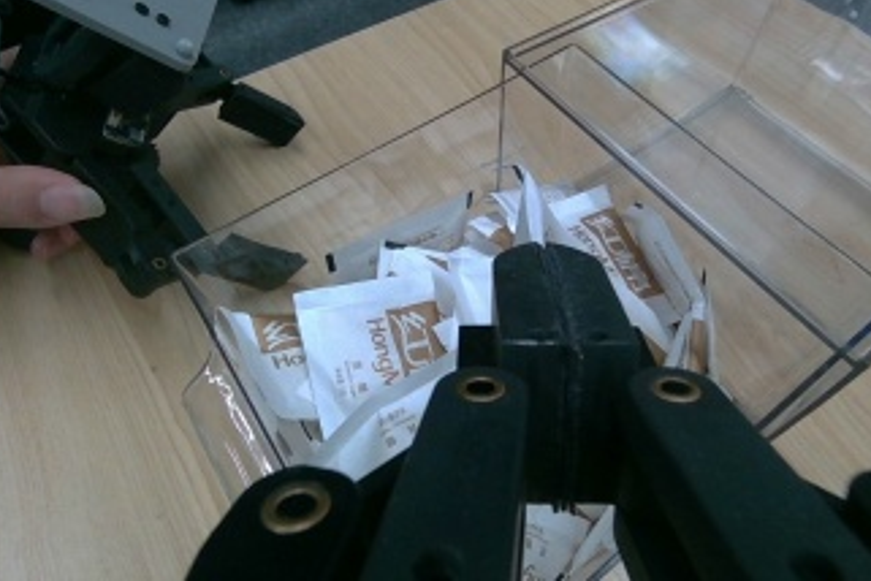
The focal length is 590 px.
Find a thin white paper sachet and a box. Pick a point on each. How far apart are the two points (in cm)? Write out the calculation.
Thin white paper sachet: at (370, 319), depth ≈ 20.5 cm
Box: at (831, 134), depth ≈ 34.0 cm
Difference across the image ≈ 25.6 cm
Depth difference = 34.0 - 20.5 = 13.5 cm
Distance = sqrt(difference across the image^2 + depth difference^2) = sqrt(25.6^2 + 13.5^2) = 28.9 cm
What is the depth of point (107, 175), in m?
0.226
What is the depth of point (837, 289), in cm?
17.7
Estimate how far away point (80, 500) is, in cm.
23.3
